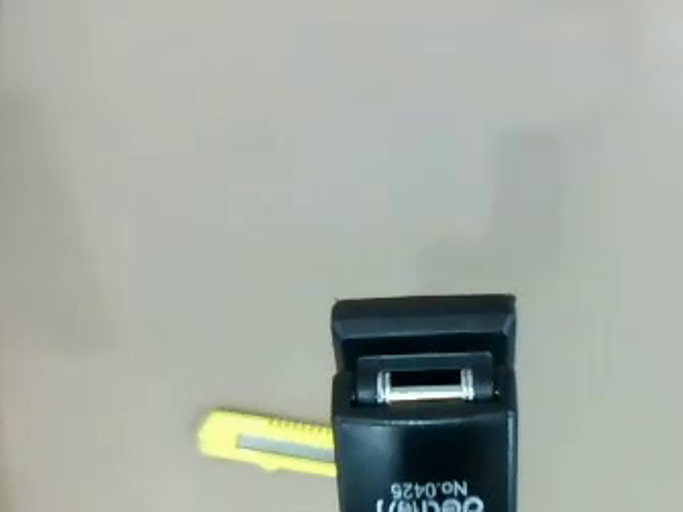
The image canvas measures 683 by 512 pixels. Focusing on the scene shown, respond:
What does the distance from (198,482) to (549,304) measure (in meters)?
0.19

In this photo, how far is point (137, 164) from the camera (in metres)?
0.32

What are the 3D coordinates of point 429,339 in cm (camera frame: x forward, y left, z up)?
(11.1, -1.3, -1.3)

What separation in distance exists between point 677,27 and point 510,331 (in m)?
0.24

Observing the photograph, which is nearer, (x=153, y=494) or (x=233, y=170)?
(x=233, y=170)

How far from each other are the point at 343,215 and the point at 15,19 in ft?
0.60

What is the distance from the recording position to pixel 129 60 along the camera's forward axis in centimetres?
31.4

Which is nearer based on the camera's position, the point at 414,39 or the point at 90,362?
the point at 414,39

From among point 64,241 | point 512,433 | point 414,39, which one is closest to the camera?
point 512,433

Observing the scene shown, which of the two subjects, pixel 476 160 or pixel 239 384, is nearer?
pixel 476 160

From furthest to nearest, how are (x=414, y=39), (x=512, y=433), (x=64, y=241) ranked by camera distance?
(x=64, y=241) > (x=414, y=39) > (x=512, y=433)

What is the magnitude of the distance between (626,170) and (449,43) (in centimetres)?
9.4

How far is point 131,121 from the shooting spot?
0.32m

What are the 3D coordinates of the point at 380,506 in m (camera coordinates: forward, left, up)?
(0.107, -0.005, -0.038)

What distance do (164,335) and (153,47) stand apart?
132 millimetres

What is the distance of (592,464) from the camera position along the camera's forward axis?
0.34m

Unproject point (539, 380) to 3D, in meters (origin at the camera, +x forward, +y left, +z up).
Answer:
(0.330, -0.091, -0.057)

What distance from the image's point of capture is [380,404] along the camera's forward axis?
0.11 meters

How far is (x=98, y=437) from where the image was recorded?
358 millimetres

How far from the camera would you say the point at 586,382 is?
0.33m

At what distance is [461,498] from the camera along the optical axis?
0.346 feet

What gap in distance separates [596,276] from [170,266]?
0.19 m

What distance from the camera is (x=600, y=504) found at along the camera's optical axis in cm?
34.1
